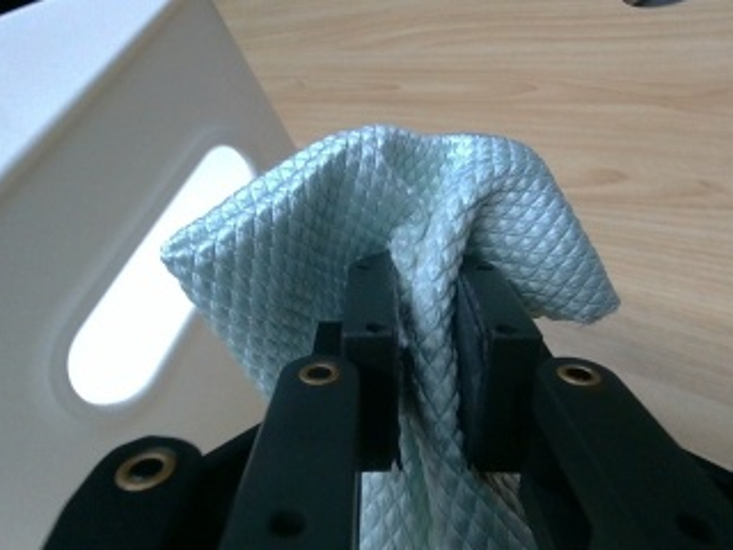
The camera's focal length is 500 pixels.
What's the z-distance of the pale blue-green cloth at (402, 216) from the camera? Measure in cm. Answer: 10.7 centimetres
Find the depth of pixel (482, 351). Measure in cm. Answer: 7.8 centimetres
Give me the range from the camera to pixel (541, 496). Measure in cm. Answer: 7.1 centimetres
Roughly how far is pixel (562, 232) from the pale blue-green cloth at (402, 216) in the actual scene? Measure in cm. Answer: 3.4 centimetres
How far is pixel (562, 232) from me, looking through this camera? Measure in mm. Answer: 104 millimetres
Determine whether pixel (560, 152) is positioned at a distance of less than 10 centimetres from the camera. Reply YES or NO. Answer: NO
